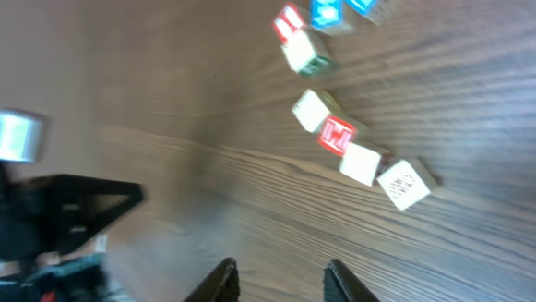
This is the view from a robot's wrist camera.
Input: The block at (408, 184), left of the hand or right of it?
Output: Right.
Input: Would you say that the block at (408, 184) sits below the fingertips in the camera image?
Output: No.
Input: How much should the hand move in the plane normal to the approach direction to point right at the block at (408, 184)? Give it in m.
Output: Right by 0.099m, down by 0.038m.
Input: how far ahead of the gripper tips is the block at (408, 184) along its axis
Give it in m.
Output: 0.133m.
